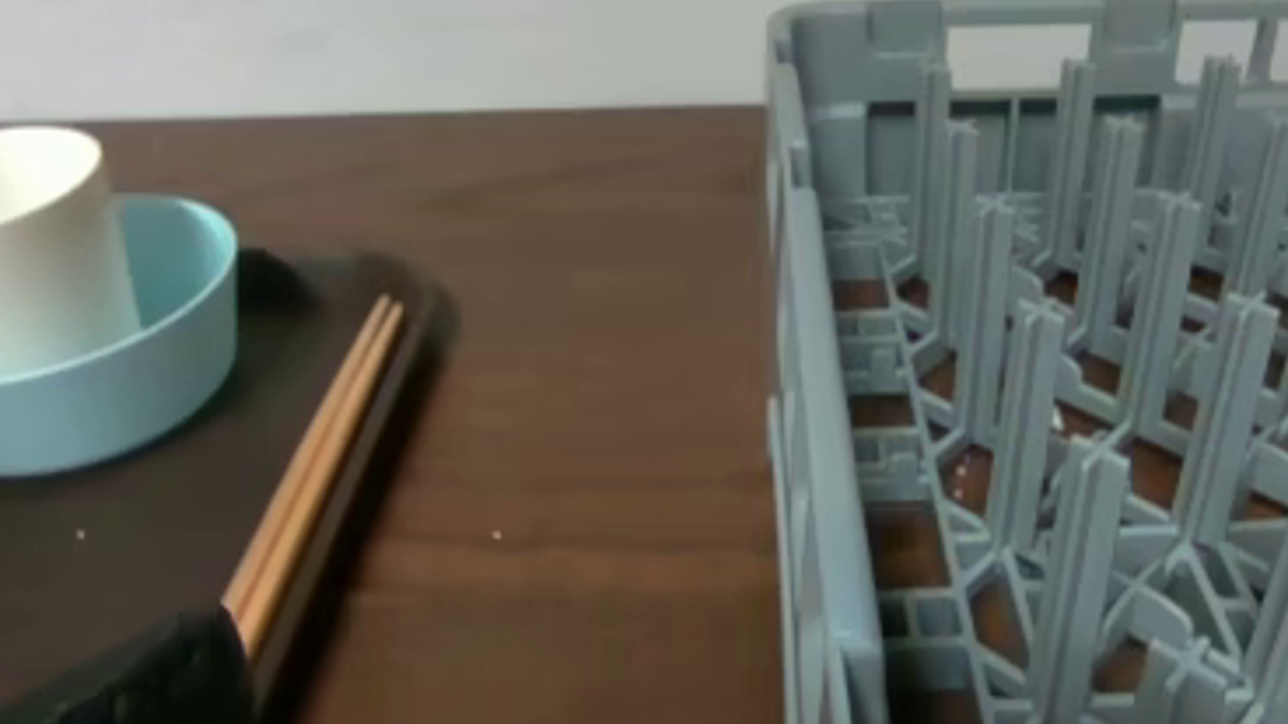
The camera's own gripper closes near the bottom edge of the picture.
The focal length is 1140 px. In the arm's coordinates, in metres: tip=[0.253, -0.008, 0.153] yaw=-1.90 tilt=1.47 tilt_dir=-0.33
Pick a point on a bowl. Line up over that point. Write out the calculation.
Bowl: at (54, 417)
Spot straight below the gripper: below the image
Offset right in the image ≈ -0.229 m
Offset up in the image ≈ 0.212 m
Image right, in the arm's axes = (cos(yaw), sin(yaw)) = (cos(-1.90), sin(-1.90)) = (-0.323, -0.946)
Image up, in the arm's axes = (-sin(yaw), cos(yaw)) = (0.946, -0.323)
Move = offset right × image right + offset up × image up = -0.229 × (-0.323, -0.946) + 0.212 × (0.946, -0.323) = (0.275, 0.148) m
Goal = tip + move = (0.253, -0.008) + (0.275, 0.148) = (0.528, 0.140) m
Length of the move = √(0.275² + 0.148²) = 0.312 m
Lined up before moving (within 0.02 m)? 0.312 ≥ 0.02, so no
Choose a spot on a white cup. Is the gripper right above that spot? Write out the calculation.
White cup: at (15, 309)
Spot straight below the gripper: below the image
Offset right in the image ≈ -0.233 m
Offset up in the image ≈ 0.222 m
Image right, in the arm's axes = (cos(yaw), sin(yaw)) = (cos(-1.90), sin(-1.90)) = (-0.323, -0.946)
Image up, in the arm's axes = (-sin(yaw), cos(yaw)) = (0.946, -0.323)
Move = offset right × image right + offset up × image up = -0.233 × (-0.323, -0.946) + 0.222 × (0.946, -0.323) = (0.285, 0.149) m
Goal = tip + move = (0.253, -0.008) + (0.285, 0.149) = (0.538, 0.141) m
Length of the move = √(0.285² + 0.149²) = 0.322 m
Lined up (within 0.02 m)? 0.322 ≥ 0.02, so no
